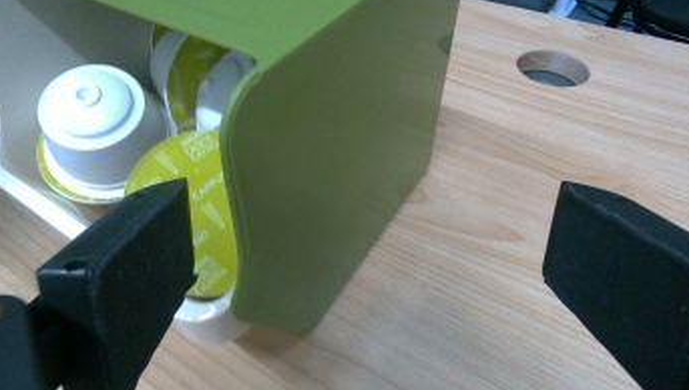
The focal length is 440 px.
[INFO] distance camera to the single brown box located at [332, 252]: not in the image
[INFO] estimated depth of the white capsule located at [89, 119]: 14.8 centimeters
